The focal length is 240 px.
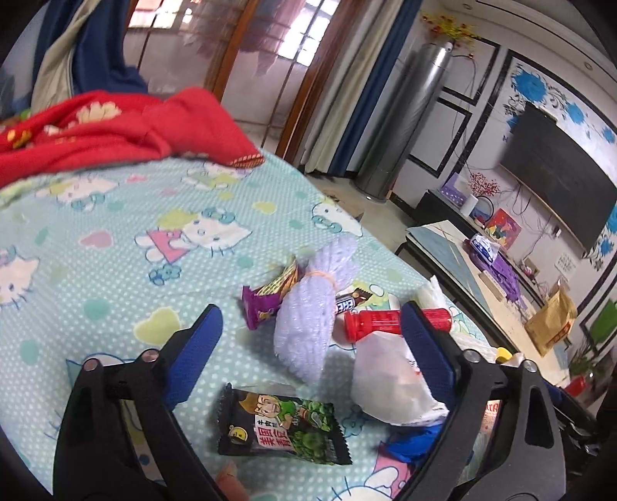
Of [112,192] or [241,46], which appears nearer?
[112,192]

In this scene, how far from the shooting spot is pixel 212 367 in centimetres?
13.4

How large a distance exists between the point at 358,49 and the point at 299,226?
1977mm

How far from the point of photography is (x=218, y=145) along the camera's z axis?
34.2 cm

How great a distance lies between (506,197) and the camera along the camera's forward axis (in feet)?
5.139

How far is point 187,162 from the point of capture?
33.7 centimetres

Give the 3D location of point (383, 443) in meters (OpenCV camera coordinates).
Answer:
(0.055, 0.146, 0.123)

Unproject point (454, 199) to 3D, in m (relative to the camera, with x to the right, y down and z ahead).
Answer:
(1.357, -0.425, 1.882)

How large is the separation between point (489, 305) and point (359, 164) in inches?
81.66

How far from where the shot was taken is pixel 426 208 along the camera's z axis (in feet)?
6.057

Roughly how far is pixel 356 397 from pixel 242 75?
186.9 centimetres

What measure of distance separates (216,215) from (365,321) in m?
0.200

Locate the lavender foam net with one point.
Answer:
(308, 308)

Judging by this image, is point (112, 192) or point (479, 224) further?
point (479, 224)

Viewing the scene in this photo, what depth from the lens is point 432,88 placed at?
165.2 centimetres

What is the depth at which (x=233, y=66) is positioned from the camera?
1.250 m

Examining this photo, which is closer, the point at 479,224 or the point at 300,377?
the point at 300,377

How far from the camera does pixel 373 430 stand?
131 mm
